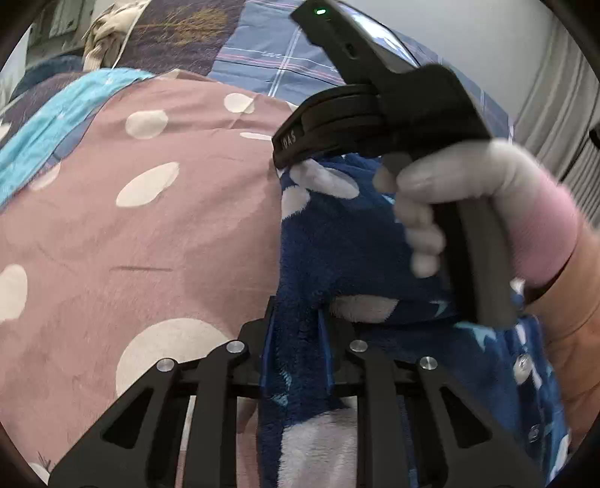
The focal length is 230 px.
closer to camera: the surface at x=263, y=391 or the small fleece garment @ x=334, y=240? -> The surface at x=263, y=391.
